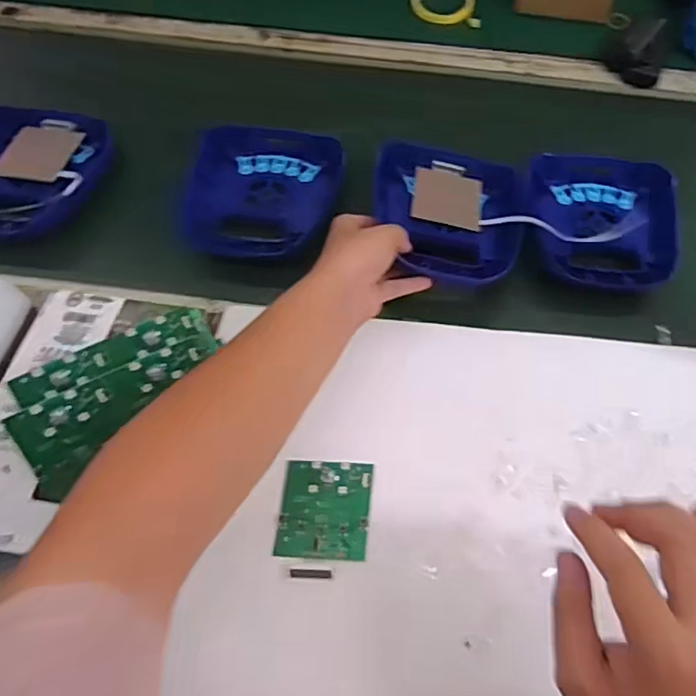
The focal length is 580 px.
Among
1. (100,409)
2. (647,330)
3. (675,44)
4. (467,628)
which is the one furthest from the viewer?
(675,44)

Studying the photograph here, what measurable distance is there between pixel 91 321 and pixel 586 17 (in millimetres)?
742

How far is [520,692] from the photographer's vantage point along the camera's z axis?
16.52 inches

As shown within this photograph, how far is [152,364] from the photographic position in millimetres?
497

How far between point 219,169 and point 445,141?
13.31 inches

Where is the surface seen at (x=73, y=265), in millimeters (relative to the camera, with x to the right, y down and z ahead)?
(-315, -102, 732)

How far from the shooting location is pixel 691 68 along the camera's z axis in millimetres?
725

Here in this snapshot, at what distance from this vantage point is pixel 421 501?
1.619 feet

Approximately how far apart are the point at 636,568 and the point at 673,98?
662 millimetres

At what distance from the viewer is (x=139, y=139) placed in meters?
0.782

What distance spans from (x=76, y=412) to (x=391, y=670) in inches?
12.27

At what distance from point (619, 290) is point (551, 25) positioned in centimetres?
46.0

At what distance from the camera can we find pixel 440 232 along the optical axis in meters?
0.603

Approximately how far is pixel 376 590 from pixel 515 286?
328mm

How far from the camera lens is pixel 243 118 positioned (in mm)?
815

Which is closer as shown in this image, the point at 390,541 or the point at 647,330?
the point at 390,541

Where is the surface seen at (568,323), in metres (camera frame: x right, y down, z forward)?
(0.237, -0.027, 0.588)

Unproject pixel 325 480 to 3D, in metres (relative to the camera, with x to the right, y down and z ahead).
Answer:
(-0.013, 0.109, 0.503)

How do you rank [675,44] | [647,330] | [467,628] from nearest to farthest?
[467,628], [647,330], [675,44]

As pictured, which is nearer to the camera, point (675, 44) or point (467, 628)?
point (467, 628)

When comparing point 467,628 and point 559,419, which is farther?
point 559,419

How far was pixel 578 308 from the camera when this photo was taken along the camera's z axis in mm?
580

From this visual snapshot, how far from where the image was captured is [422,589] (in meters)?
0.463
